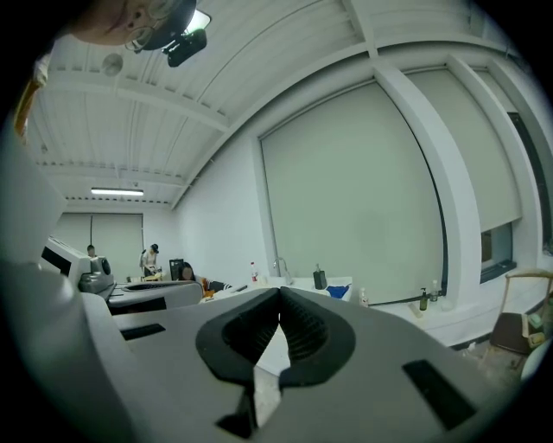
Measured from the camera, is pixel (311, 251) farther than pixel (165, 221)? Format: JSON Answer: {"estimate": false}
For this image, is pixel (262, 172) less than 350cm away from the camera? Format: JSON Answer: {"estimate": true}
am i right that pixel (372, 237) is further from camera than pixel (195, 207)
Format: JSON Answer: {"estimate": false}
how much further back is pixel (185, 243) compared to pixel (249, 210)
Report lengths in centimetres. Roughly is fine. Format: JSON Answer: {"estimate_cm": 154}
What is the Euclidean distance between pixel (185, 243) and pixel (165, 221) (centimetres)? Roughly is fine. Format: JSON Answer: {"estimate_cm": 110}
